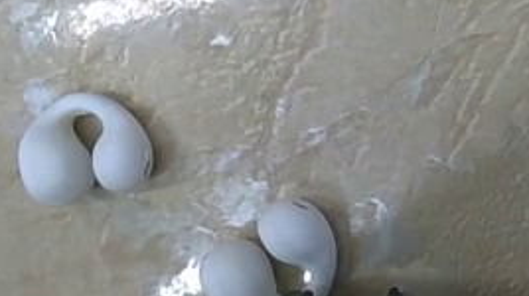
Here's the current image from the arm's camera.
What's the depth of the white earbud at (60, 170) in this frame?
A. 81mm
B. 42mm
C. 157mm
C

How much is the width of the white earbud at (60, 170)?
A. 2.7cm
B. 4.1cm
A

